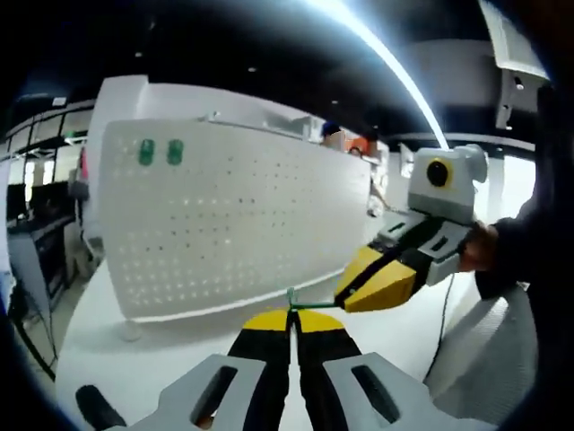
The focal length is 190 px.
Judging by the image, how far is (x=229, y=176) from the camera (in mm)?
328

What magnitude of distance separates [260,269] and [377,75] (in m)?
3.189

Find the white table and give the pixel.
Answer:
(162,367)

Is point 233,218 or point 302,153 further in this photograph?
point 302,153

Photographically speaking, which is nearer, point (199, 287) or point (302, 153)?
point (199, 287)

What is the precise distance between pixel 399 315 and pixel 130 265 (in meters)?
0.556

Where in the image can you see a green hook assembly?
(305, 305)

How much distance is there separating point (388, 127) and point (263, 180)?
4521mm

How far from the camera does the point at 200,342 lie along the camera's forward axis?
253 mm

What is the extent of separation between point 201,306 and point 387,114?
168.10 inches

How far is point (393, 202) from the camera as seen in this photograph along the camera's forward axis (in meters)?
4.529

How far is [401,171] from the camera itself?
1778 mm

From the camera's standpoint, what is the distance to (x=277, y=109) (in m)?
2.874

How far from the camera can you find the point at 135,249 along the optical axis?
0.797ft

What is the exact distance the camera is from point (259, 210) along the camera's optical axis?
37.8 cm

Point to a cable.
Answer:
[439,342]

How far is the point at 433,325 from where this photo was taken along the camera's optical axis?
28.2 cm

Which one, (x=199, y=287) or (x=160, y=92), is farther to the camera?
(x=160, y=92)

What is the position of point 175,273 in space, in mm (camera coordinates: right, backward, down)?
(-208, -293, 98)

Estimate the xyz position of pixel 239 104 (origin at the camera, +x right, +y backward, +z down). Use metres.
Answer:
(-0.765, -2.488, -1.761)

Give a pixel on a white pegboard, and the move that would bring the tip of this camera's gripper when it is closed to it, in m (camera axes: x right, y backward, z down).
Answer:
(233, 224), offset (-0.103, -0.227, -0.040)
